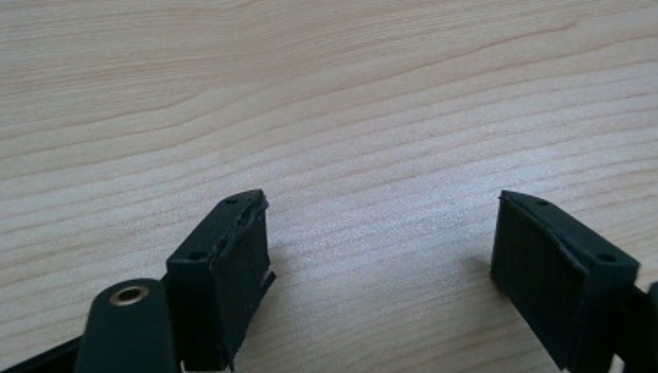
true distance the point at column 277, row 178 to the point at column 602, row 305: 92 mm.
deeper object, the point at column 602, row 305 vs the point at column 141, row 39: The point at column 141, row 39.
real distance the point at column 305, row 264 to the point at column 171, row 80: 91 mm.
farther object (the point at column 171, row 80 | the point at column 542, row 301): The point at column 171, row 80.
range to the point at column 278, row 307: 103 mm.
